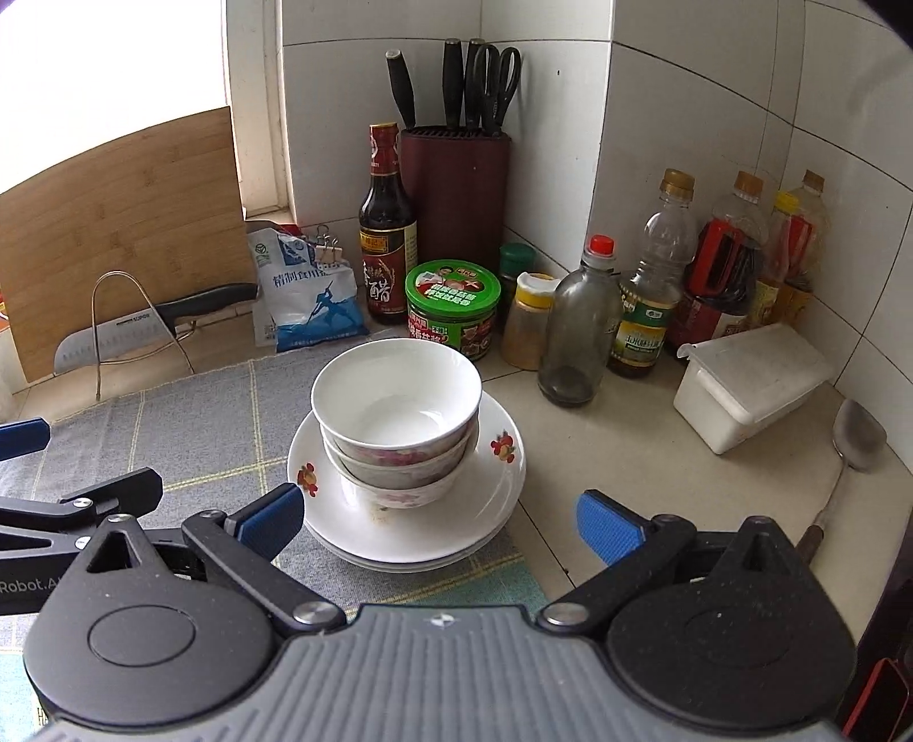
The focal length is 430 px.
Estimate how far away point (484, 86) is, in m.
0.413
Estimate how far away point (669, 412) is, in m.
0.401
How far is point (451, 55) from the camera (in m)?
0.390
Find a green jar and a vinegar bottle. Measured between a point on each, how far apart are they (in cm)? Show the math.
Green jar: at (453, 308), depth ≈ 40.6 cm
Vinegar bottle: at (387, 228), depth ≈ 43.7 cm
Offset in the image plane ≈ 11.8 cm
Depth offset = 43.7 − 40.6 = 3.1 cm
Distance = √(offset in the image plane² + depth offset²) = √(11.8² + 3.1²) = 12.2 cm
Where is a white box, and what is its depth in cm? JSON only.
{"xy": [748, 382], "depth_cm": 32.4}
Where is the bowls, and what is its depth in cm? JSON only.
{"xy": [396, 411], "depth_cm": 30.2}
